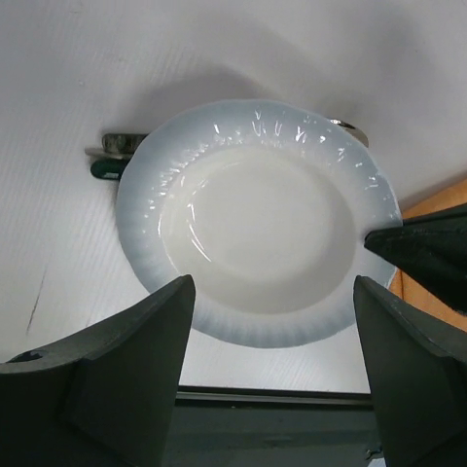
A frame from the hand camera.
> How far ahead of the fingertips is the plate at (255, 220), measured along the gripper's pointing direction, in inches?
4.9in.
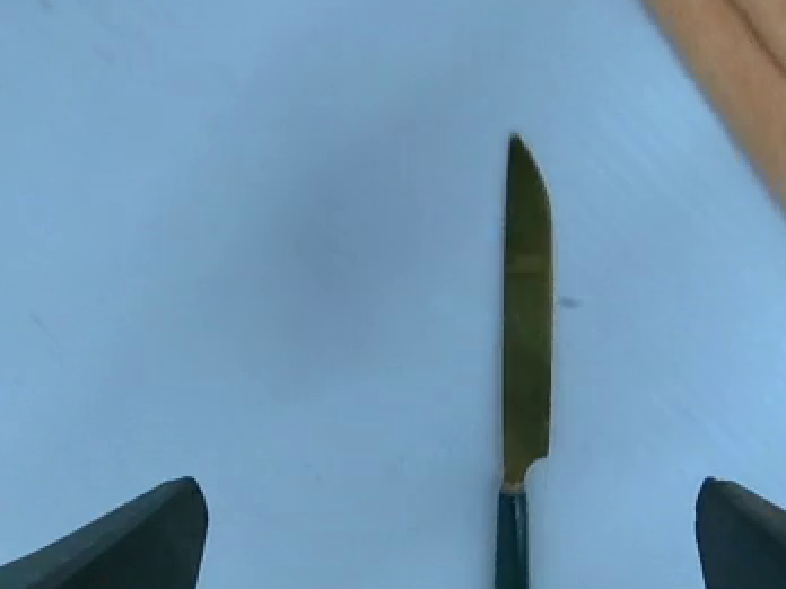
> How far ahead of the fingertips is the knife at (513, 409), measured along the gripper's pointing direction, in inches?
4.0in.
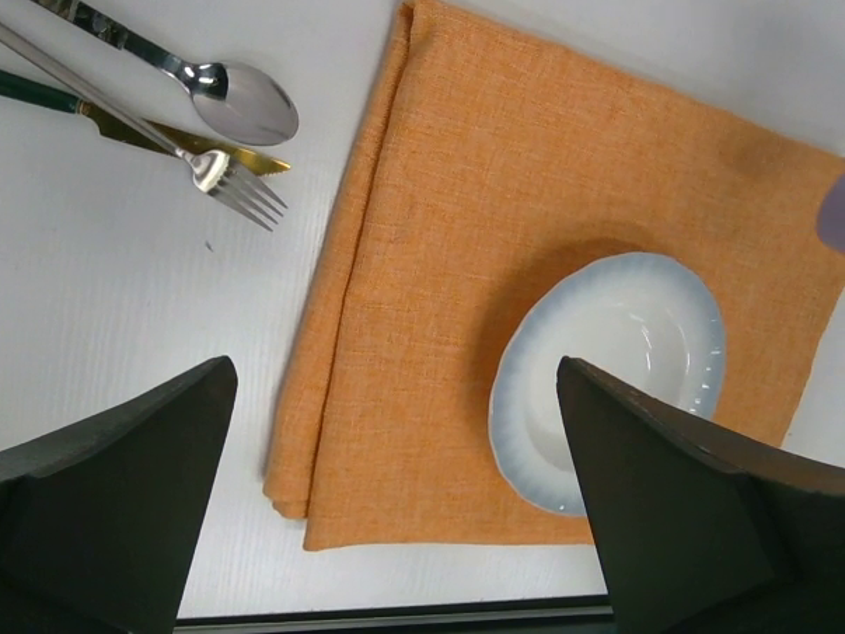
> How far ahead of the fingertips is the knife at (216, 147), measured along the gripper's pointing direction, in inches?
7.5in.
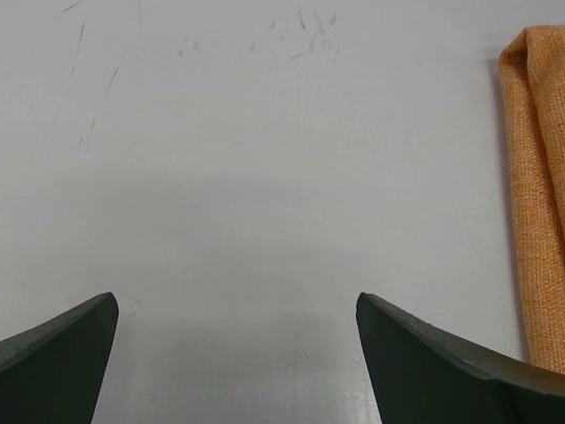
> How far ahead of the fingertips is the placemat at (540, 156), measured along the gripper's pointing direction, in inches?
3.5in.
